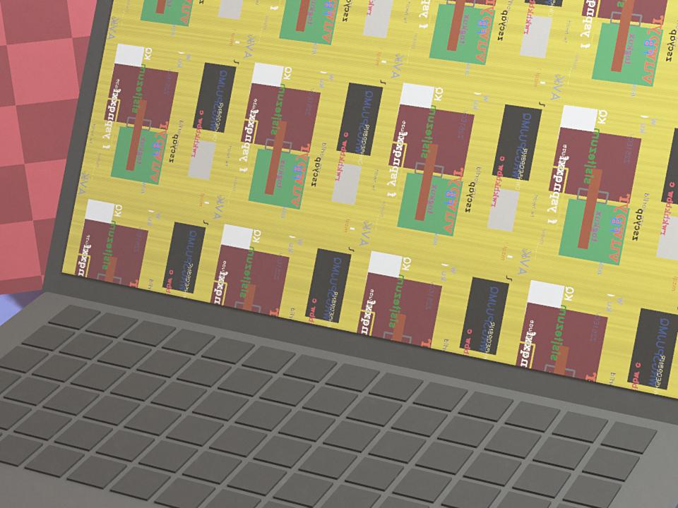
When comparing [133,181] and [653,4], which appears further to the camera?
[133,181]

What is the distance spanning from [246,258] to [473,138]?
0.110m

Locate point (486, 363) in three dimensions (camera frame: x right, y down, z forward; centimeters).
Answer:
(5.7, 4.3, 71.8)

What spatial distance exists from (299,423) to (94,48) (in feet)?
0.692

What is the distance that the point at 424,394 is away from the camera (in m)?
0.711

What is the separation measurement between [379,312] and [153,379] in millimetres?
94

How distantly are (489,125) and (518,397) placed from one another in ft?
0.353

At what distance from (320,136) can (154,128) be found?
0.261ft

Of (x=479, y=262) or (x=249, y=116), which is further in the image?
(x=249, y=116)

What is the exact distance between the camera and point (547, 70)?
2.352 ft

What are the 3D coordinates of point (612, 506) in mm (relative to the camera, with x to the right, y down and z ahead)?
(95, 88, 640)

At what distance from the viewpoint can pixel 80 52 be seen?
101.8 centimetres

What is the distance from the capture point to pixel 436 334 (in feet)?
2.385

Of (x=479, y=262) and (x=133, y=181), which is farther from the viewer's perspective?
(x=133, y=181)

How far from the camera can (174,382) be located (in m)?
0.730

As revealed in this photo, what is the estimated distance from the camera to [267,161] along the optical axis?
2.513 ft

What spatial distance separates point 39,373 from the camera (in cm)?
74.3

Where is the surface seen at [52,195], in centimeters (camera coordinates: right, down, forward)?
(-16.3, -3.4, 105.4)

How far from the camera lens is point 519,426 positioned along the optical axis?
2.258 feet

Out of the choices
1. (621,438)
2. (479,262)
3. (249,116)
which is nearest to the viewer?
(621,438)

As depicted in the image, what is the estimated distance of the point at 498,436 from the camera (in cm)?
68.2

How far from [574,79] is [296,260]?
5.36 inches

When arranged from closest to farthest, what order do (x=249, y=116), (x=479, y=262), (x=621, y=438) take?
1. (x=621, y=438)
2. (x=479, y=262)
3. (x=249, y=116)
